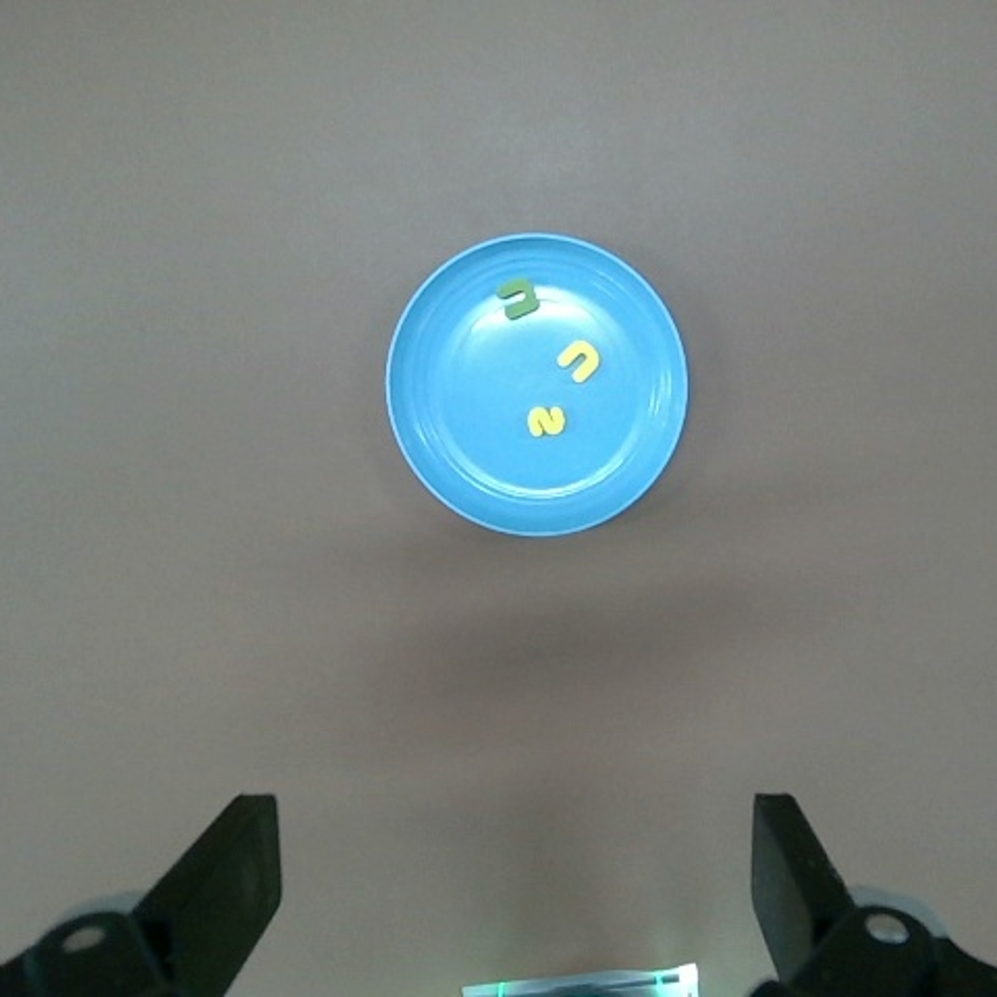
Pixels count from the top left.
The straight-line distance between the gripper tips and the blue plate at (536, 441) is 402 millimetres.
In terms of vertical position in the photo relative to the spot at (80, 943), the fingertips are further up.
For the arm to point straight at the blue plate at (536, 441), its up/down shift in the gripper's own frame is 73 millimetres up.
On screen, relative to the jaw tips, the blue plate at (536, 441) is higher.
